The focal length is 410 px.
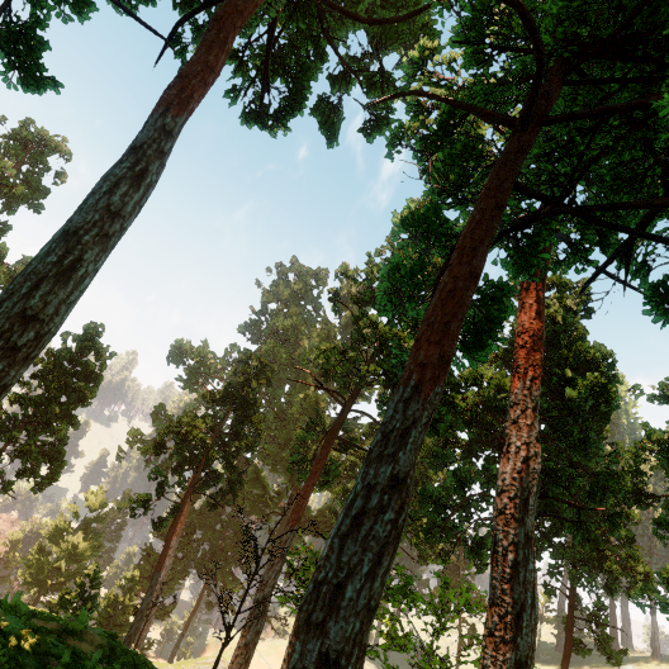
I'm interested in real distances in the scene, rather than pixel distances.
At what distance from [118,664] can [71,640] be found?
1.39 meters

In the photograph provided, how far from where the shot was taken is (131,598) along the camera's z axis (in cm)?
4089

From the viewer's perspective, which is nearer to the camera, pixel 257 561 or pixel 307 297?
pixel 257 561

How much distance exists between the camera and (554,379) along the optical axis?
30219 millimetres

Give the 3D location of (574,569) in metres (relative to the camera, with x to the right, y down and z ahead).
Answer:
(19.36, 19.01, 34.73)

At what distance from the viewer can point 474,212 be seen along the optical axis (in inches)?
238

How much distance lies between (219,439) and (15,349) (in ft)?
93.5

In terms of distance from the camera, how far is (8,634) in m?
7.94

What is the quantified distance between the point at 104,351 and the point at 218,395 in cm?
1077

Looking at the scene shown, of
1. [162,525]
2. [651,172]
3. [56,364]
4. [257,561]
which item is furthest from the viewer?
[56,364]

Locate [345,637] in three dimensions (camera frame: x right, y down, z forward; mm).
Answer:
(70, 2255, 3093)

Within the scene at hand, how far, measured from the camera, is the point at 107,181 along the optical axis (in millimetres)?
7688

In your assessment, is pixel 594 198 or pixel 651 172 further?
pixel 594 198

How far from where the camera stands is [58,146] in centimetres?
4447

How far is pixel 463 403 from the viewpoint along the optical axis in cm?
2498

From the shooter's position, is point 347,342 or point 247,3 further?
point 347,342

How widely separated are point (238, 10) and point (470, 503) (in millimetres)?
27643

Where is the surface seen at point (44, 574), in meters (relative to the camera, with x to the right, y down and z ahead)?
(-30.47, 25.15, 41.44)

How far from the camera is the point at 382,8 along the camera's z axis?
59.8 ft

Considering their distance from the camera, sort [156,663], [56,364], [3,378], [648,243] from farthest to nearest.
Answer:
[156,663] → [56,364] → [648,243] → [3,378]

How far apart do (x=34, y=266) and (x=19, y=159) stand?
47.8 meters

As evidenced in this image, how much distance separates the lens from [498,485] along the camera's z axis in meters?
10.9

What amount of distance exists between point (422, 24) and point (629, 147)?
11.7 m
